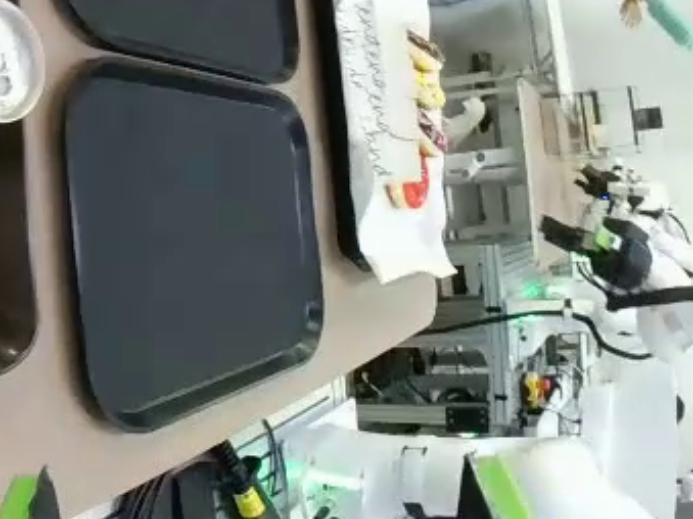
Between the spot at pixel 534,176 and the spot at pixel 683,86, the object deeper in the scene is the spot at pixel 683,86.
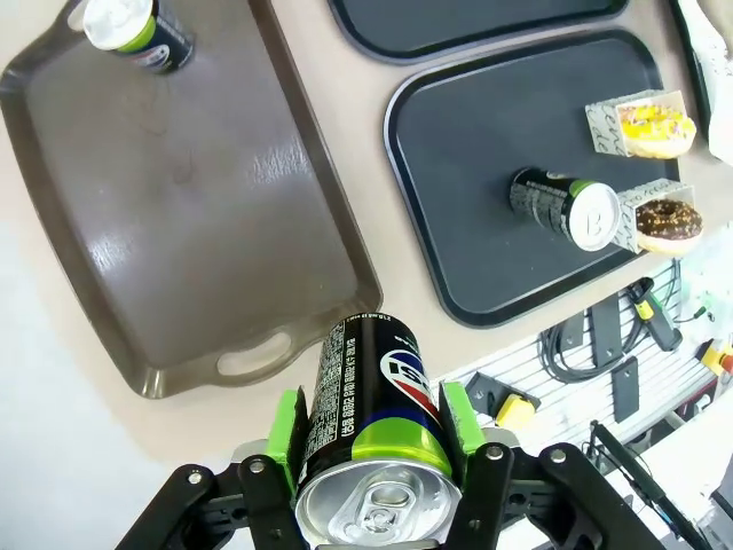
Between the spot at pixel 21,256 and the spot at pixel 196,499, the object deeper in the scene is the spot at pixel 21,256.
